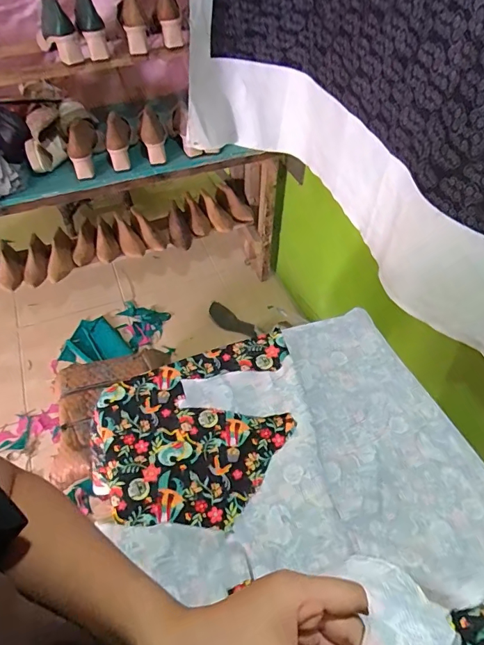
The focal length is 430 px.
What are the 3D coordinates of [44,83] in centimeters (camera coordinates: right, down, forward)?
(-52.8, -63.9, 115.3)

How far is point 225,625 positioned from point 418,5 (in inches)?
34.31

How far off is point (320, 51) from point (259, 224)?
0.586 meters

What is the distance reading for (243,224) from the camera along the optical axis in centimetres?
162.8

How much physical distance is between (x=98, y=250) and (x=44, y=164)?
0.410m

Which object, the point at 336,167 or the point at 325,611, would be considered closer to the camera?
the point at 325,611

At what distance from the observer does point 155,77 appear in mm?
1375

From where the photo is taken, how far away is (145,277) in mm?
1724

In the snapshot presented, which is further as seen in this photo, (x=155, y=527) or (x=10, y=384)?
(x=10, y=384)

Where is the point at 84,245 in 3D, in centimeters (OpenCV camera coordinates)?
(-55.2, -26.9, 151.5)

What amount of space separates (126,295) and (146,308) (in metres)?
0.118

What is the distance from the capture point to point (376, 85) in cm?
86.6

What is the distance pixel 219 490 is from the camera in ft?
1.850

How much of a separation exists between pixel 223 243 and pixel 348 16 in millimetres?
958

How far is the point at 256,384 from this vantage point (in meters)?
0.667

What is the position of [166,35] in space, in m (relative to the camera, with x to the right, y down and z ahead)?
(-0.186, -0.708, 1.063)

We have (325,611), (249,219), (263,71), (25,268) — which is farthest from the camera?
(249,219)

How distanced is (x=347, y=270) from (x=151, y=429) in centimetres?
110.4

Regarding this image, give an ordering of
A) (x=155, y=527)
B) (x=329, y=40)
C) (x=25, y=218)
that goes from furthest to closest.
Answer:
1. (x=25, y=218)
2. (x=329, y=40)
3. (x=155, y=527)

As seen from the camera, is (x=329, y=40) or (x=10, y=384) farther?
(x=10, y=384)

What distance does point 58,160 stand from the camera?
1.164 meters

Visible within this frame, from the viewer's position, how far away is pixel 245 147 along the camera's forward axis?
1.235 m

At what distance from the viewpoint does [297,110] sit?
3.868 ft
